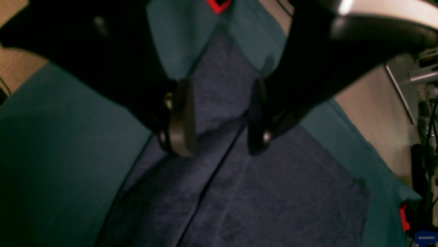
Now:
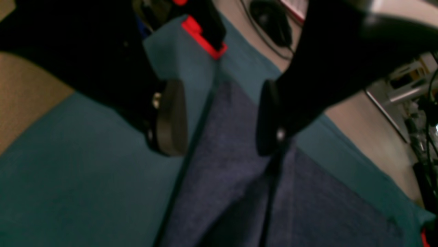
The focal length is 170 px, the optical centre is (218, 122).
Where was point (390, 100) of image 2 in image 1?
[410, 79]
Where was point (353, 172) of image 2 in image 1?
[331, 135]
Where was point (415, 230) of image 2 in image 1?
[393, 202]
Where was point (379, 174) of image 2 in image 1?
[362, 143]
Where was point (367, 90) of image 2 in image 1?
[387, 66]
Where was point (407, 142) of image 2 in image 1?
[413, 124]
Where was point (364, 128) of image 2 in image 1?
[364, 101]
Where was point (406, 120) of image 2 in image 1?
[420, 102]
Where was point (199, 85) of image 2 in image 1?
[196, 38]
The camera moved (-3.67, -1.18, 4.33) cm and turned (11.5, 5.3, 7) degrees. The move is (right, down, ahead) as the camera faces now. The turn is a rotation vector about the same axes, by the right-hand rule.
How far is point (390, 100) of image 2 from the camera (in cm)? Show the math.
In image 1: (410, 79)
Lens distortion: too large to triangulate
Depth ≈ 66.6 cm
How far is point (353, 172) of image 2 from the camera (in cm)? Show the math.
In image 1: (331, 135)
Lens distortion: too large to triangulate
Depth ≈ 29.3 cm
